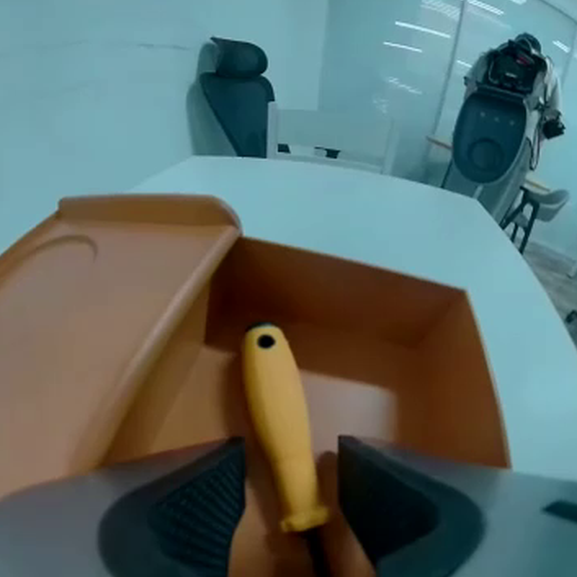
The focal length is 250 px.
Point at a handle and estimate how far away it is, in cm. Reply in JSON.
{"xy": [277, 407], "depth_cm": 9.7}
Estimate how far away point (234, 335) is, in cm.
14.4
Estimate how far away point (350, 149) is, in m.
0.586
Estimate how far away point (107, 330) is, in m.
0.075
